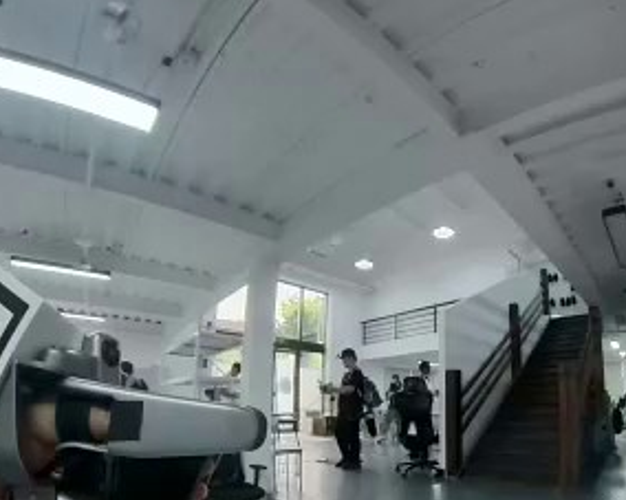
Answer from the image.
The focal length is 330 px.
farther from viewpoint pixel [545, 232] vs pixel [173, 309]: pixel [173, 309]
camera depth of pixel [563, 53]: 1.40 metres
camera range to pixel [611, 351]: 3.88 metres
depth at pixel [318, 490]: 2.96 metres
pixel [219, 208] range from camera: 3.38 metres
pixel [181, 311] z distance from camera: 5.47 metres
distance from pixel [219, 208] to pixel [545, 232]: 3.11 metres
